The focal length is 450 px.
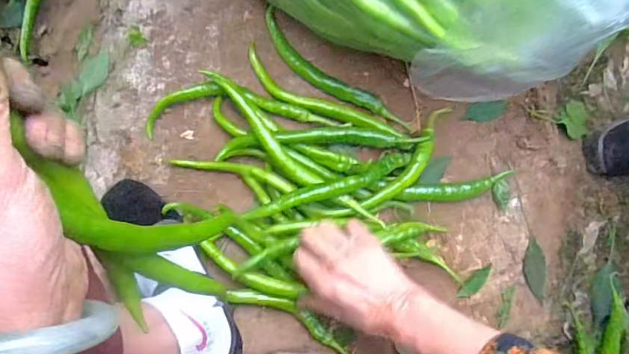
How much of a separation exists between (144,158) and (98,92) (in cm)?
11.0

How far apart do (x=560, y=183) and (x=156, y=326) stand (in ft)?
1.85

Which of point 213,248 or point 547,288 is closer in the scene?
point 213,248

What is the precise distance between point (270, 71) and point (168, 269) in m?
0.37

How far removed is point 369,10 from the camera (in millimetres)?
393

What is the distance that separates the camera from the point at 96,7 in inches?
25.23

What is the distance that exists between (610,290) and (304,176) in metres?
0.51

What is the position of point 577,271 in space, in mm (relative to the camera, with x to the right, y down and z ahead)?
(392, 141, 667)

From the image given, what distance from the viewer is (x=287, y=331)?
0.55 m

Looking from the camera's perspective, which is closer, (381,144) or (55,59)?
(381,144)

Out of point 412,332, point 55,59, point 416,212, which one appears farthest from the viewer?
point 55,59

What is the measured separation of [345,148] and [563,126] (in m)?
0.34

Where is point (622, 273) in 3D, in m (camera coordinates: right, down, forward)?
(0.505, 0.159, 0.733)

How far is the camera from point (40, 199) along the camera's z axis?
0.586 ft

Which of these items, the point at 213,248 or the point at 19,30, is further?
the point at 19,30

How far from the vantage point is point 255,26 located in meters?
0.59

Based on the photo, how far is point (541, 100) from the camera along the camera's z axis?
0.65 m

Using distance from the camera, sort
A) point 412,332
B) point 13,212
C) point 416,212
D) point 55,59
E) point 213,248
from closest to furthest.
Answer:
point 13,212
point 412,332
point 213,248
point 416,212
point 55,59

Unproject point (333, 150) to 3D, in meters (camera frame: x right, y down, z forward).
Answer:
(0.025, -0.034, 0.577)

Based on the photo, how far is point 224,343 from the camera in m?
0.47

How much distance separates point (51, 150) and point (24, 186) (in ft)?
0.13

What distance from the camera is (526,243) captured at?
1.959 feet

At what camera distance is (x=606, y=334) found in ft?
2.20
